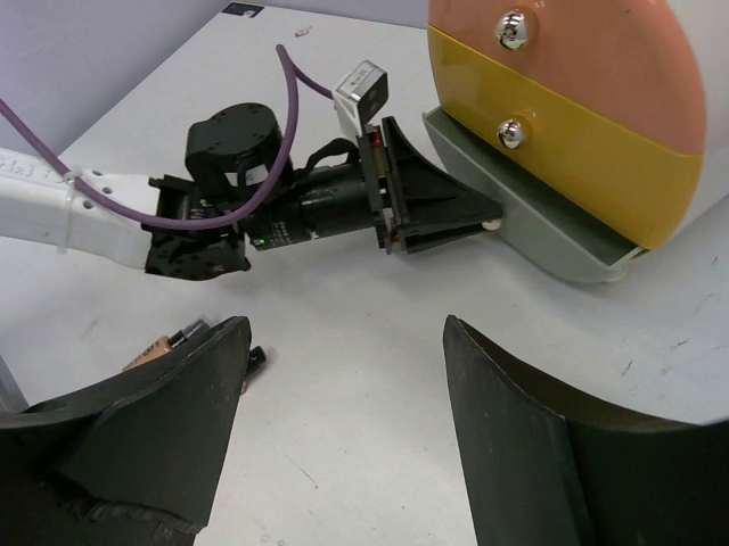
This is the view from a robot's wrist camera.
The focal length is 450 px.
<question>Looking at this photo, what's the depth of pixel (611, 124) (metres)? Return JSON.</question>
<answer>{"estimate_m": 0.235}</answer>
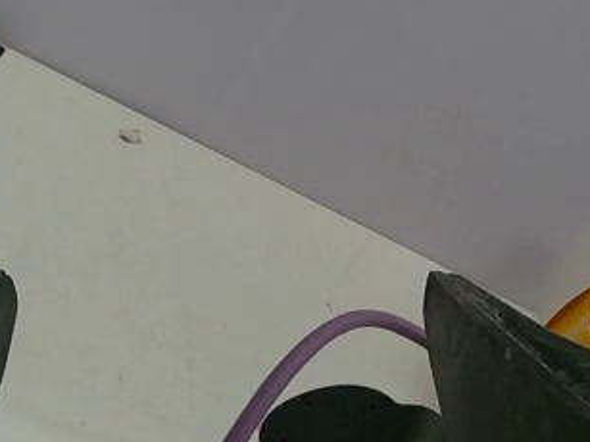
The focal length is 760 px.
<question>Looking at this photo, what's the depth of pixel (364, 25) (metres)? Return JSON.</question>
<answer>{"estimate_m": 0.761}</answer>
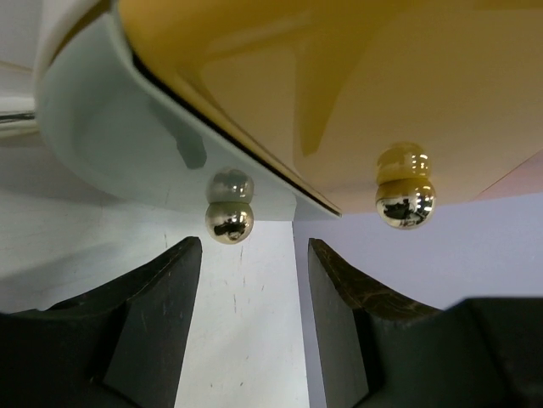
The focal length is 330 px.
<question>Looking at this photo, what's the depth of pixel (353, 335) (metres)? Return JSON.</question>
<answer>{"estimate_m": 0.069}</answer>
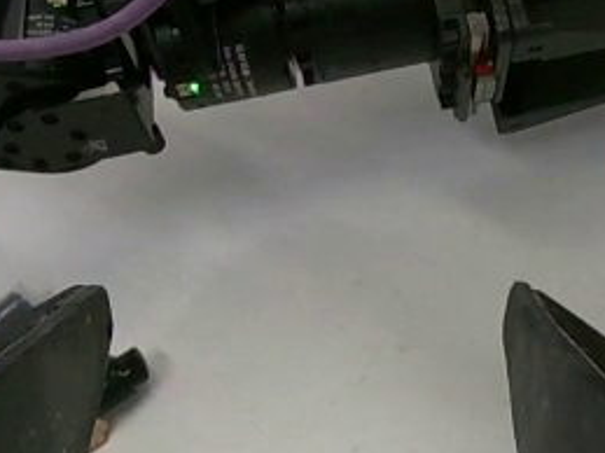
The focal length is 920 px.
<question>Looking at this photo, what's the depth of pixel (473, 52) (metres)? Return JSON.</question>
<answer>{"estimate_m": 0.321}</answer>
